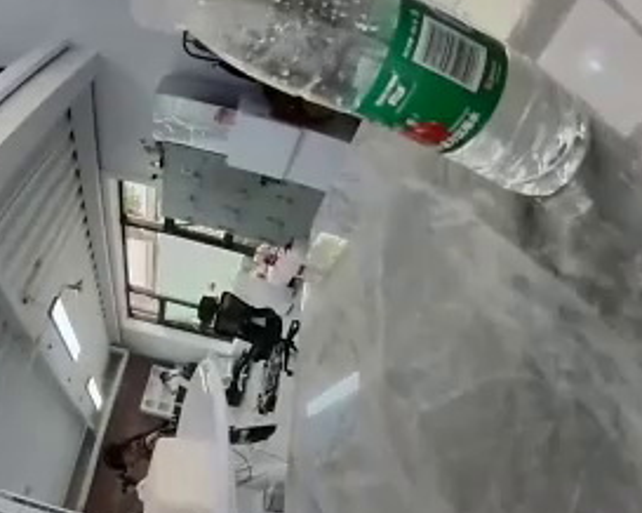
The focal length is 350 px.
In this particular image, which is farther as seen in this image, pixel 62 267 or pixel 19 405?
pixel 62 267

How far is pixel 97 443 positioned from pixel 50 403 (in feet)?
2.67

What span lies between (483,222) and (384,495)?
19.7 cm

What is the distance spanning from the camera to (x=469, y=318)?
0.738 feet

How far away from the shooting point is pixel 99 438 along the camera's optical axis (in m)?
3.41

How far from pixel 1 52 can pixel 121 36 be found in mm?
1249

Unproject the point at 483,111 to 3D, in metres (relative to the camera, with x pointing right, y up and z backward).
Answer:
(0.072, 0.064, -0.159)

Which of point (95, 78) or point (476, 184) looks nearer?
point (476, 184)

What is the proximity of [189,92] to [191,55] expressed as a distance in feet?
1.03

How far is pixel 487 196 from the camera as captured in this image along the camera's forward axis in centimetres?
24.7

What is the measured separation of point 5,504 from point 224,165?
3009 mm

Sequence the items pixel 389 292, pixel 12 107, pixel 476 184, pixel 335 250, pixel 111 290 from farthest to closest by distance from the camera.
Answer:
pixel 111 290, pixel 12 107, pixel 335 250, pixel 389 292, pixel 476 184

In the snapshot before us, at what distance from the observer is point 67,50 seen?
255.5 cm

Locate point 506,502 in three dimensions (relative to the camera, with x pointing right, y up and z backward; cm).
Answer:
(9.5, -10.6, -14.1)

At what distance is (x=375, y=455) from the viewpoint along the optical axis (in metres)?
0.25

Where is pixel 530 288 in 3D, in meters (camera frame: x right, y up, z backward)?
(0.112, -0.012, -0.189)

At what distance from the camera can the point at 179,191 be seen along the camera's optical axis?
11.078ft

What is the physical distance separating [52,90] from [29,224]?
1.21 metres

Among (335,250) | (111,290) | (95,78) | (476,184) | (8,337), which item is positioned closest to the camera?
(476,184)

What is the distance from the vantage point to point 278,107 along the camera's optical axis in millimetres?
2889

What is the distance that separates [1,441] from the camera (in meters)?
2.17

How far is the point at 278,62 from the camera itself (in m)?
0.15

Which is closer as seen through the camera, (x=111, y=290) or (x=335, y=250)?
(x=335, y=250)
